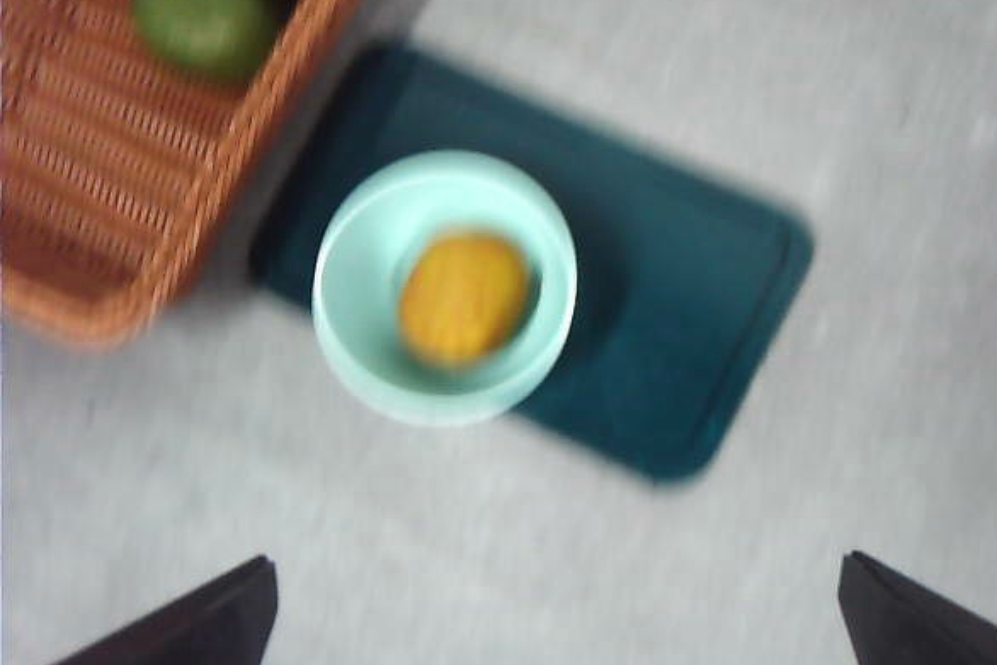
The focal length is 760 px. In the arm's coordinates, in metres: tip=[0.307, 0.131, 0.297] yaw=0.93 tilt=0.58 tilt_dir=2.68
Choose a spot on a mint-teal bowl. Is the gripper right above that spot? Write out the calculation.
Mint-teal bowl: at (426, 196)
Going straight down, the gripper lands at: (613, 556)
Error right in the picture ≈ -0.087 m
Error up in the picture ≈ 0.166 m
Picture right, in the arm's axes = (cos(yaw), sin(yaw)) = (cos(0.93), sin(0.93)) = (0.598, 0.802)
Picture up, in the arm's axes = (-sin(yaw), cos(yaw)) = (-0.802, 0.598)
Move = error right × picture right + error up × picture up = -0.087 × (0.598, 0.802) + 0.166 × (-0.802, 0.598) = (-0.185, 0.029) m
Target = tip + move = (0.307, 0.131) + (-0.185, 0.029) = (0.122, 0.160) m
Length of the move = √((-0.185)² + 0.029²) = 0.187 m
Lined up (within 0.02 m)? 0.187 ≥ 0.02, so no
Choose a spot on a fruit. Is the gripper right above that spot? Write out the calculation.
Fruit: at (213, 31)
Going straight down, the gripper lands at: (613, 556)
Error right in the picture ≈ -0.189 m
Error up in the picture ≈ 0.246 m
Picture right, in the arm's axes = (cos(yaw), sin(yaw)) = (cos(0.93), sin(0.93)) = (0.598, 0.802)
Picture up, in the arm's axes = (-sin(yaw), cos(yaw)) = (-0.802, 0.598)
Move = error right × picture right + error up × picture up = -0.189 × (0.598, 0.802) + 0.246 × (-0.802, 0.598) = (-0.310, -0.004) m
Target = tip + move = (0.307, 0.131) + (-0.310, -0.004) = (-0.003, 0.127) m
Length of the move = √((-0.310)² + (-0.004)²) = 0.310 m
Lined up (within 0.02 m)? 0.310 ≥ 0.02, so no
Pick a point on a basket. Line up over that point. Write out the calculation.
Basket: at (130, 153)
Going straight down, the gripper lands at: (613, 556)
Error right in the picture ≈ -0.258 m
Error up in the picture ≈ 0.209 m
Picture right, in the arm's axes = (cos(yaw), sin(yaw)) = (cos(0.93), sin(0.93)) = (0.598, 0.802)
Picture up, in the arm's axes = (-sin(yaw), cos(yaw)) = (-0.802, 0.598)
Move = error right × picture right + error up × picture up = -0.258 × (0.598, 0.802) + 0.209 × (-0.802, 0.598) = (-0.322, -0.082) m
Target = tip + move = (0.307, 0.131) + (-0.322, -0.082) = (-0.015, 0.049) m
Length of the move = √((-0.322)² + (-0.082)²) = 0.332 m
Lined up to begin with (within 0.02 m)? 0.332 ≥ 0.02, so no
